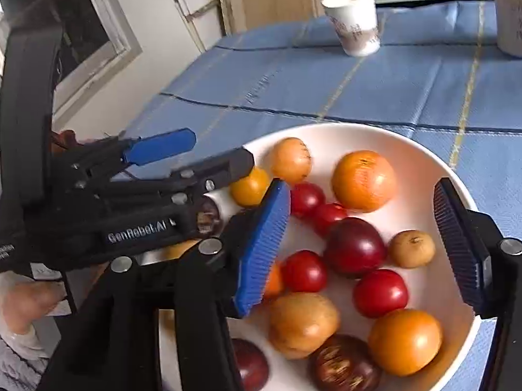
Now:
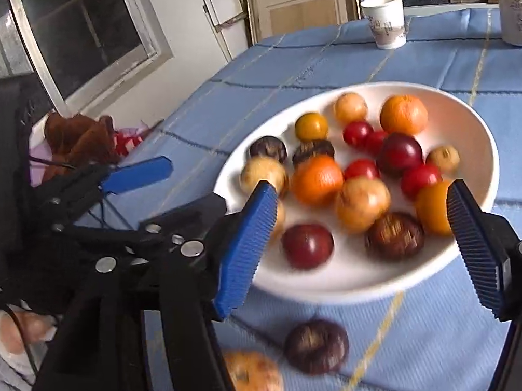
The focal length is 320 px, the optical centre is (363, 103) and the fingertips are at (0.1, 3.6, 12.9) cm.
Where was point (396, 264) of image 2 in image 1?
out of view
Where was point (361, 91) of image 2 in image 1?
[312, 133]
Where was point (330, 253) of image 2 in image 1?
[265, 379]
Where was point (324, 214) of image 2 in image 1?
[254, 326]
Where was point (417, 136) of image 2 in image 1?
[379, 213]
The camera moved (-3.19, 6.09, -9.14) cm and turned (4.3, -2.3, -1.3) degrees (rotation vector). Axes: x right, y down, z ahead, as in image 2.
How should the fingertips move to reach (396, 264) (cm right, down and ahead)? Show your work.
Match in image 1: out of view, so can't triangulate
Depth by eye ≈ 20.2 cm
Right of the camera ≈ 2.3 cm
Down from the camera ≈ 11.2 cm
Offset = (right, down, depth) - fingertips = (2.3, 11.2, 20.2) - (0.1, 3.6, 12.9) = (2.2, 7.6, 7.3) cm
Between the fingers? no
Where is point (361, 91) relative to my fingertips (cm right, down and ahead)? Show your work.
Match in image 1: (312, 133)
Lens distortion: small
Corrected for the turn = (312, 133) rotated by (-4.3, 2.3, 1.3) degrees = (324, 156)
Disparity in y = 156 - 91 = 65 px
Pixels from centre = 156 - 103 = 53 px
Depth = (focal length · move down - pixels from centre · move ahead) / disparity = (320 · 6.09 - 53 · (-9.14)) / 65 = (1948.8 - (-484.42)) / 65 = 2433.22 / 65 = 37.4 cm
Right of the camera = (x - centre x) · depth / focal length = (361 - 363) · 37.4 / 320 = -0.2 cm
Down from the camera = (y - centre y) · depth / focal length = (91 - 103) · 37.4 / 320 = -1.4 cm
Offset = (right, down, depth) - fingertips = (-0.2, -1.4, 37.4) - (0.1, 3.6, 12.9) = (-0.3, -5.0, 24.5) cm
Between the fingers? no
